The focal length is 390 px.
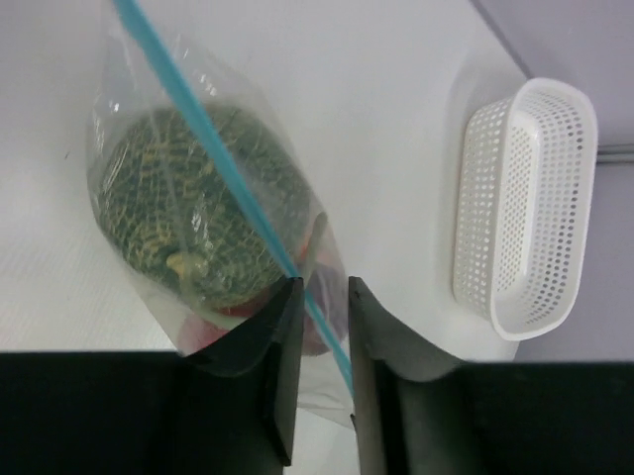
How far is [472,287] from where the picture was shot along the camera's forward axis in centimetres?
53.2

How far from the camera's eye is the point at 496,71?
575 millimetres

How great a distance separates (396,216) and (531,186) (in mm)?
302

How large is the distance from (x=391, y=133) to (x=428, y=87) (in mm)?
88

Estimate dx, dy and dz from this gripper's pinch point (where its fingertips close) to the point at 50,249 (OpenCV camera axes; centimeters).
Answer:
(-22.1, -1.0, 16.1)

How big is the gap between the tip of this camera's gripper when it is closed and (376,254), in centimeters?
35.3

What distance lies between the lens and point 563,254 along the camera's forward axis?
0.631 metres

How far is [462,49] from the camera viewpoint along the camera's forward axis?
530 millimetres

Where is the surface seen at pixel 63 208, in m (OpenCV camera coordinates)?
(-0.210, -0.024, 0.311)

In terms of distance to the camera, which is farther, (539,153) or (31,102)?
(539,153)

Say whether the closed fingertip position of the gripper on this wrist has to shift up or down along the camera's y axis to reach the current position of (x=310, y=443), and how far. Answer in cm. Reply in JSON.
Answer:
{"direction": "down", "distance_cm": 23.8}

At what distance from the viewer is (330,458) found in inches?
19.69

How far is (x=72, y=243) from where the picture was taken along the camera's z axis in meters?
0.318

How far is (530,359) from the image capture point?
0.719 meters

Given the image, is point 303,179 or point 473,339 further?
point 473,339

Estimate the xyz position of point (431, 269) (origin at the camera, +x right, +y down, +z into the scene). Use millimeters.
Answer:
(157, 45, 554)

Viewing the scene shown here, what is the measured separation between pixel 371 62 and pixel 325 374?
1.241 feet

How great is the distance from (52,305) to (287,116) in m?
0.276

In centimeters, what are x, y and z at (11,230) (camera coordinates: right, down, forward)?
(-24.0, -0.6, 29.5)

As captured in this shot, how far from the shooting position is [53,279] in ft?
1.030

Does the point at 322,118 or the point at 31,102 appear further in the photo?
the point at 322,118

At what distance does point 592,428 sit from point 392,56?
50.2 centimetres

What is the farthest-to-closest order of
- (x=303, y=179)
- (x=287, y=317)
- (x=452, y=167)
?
(x=452, y=167)
(x=303, y=179)
(x=287, y=317)

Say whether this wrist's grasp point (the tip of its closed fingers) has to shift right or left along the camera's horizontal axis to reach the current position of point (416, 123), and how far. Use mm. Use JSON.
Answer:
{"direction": "right", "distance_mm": 122}

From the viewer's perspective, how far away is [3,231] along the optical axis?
293mm

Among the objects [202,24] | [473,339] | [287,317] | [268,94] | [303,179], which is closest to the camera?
[287,317]
